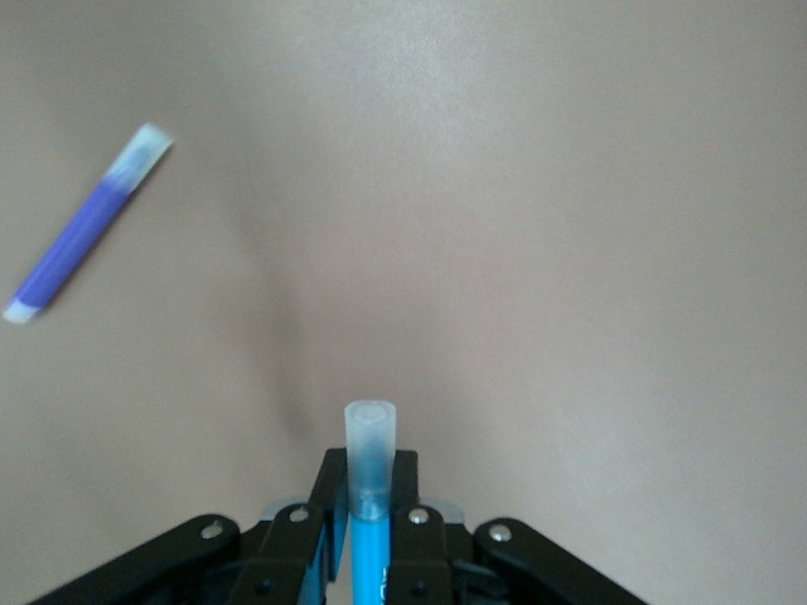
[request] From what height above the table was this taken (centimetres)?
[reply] 27.8
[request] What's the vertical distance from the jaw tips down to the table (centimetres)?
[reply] 12.7
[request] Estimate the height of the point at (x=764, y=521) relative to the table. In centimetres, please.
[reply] 0.0
